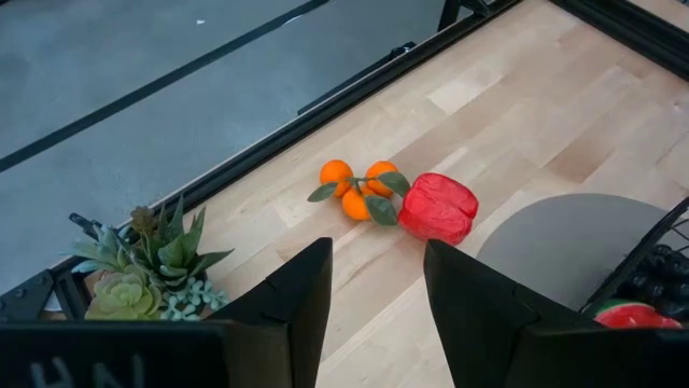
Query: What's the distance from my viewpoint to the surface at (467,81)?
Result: about 57.0 cm
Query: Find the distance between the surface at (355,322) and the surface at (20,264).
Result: about 150.5 cm
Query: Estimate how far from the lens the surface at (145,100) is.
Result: about 165.5 cm
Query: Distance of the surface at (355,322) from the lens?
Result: about 39.3 cm
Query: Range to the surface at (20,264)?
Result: about 127.5 cm
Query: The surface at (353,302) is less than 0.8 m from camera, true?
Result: yes
